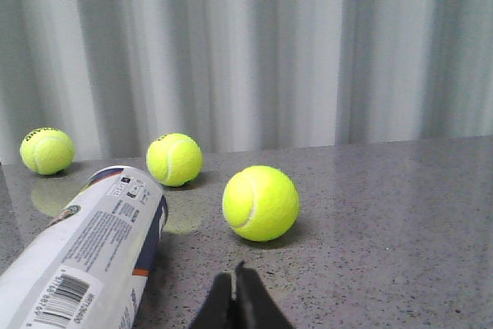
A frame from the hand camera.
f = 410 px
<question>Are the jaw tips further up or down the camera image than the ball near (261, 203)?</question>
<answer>Down.</answer>
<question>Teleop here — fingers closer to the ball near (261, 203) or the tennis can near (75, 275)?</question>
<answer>The tennis can.</answer>
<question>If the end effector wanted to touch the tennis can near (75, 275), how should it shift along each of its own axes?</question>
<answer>7.8 cm to the left / 3.8 cm down / 7.4 cm forward.</answer>
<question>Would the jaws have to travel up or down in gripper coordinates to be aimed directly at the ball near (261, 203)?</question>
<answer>Down.</answer>
